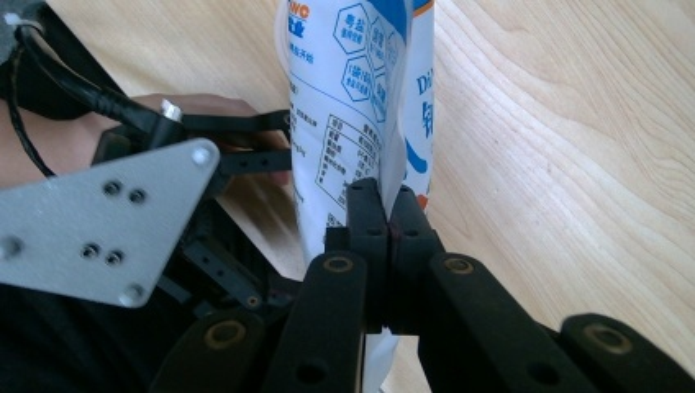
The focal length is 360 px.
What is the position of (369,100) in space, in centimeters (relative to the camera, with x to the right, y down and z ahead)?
(0.8, -3.5, 13.1)

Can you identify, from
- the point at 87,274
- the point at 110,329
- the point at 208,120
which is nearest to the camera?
the point at 87,274

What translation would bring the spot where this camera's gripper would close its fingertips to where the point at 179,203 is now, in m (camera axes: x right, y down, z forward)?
(-0.072, -0.004, 0.022)

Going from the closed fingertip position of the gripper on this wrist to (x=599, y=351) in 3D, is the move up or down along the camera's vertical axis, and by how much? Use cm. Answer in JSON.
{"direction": "down", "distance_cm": 1.7}

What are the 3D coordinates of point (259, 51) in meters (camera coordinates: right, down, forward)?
(-0.067, -0.111, 0.273)

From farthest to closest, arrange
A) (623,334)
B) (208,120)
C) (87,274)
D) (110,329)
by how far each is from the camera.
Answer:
(110,329)
(208,120)
(87,274)
(623,334)

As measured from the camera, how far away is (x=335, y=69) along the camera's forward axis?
130 mm

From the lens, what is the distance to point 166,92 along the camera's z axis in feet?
0.909

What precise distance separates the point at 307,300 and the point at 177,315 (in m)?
0.285

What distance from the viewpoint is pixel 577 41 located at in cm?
26.9

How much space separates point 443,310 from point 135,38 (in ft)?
1.023

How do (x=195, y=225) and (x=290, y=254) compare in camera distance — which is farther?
(x=290, y=254)

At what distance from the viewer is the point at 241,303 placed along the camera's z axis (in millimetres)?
189

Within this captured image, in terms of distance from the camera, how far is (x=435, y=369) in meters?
0.073

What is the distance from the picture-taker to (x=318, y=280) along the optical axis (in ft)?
0.224

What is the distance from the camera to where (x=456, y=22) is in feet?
0.885

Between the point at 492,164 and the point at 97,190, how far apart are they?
0.830 feet

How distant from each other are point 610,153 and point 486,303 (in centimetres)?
28.3

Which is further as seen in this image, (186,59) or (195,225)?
(186,59)

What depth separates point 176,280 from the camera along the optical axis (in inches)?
6.77

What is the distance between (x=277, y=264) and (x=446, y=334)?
0.232 metres

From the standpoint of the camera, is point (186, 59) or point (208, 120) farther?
point (186, 59)

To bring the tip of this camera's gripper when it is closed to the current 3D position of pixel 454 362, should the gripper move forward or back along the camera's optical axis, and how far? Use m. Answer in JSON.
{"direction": "back", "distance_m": 0.050}

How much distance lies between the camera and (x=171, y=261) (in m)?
0.171

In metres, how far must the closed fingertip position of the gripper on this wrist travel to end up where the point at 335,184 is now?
0.042

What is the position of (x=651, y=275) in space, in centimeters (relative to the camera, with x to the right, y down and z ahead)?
(24.1, 6.3, 28.0)

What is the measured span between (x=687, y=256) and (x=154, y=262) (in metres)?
0.370
